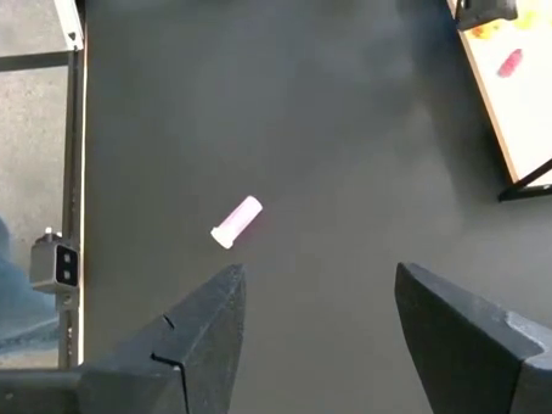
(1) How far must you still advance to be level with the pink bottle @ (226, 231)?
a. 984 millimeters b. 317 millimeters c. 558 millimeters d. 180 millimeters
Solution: b
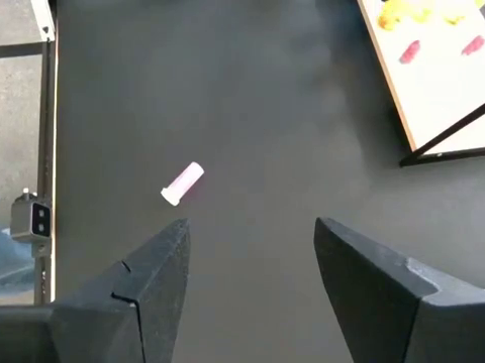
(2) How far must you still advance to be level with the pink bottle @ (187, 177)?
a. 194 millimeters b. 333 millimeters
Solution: b
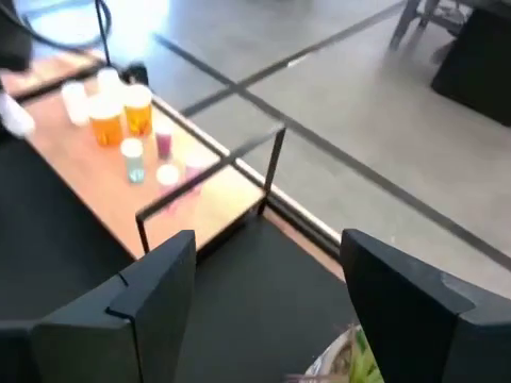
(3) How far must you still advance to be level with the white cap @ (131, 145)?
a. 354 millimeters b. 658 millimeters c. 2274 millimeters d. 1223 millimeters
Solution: a
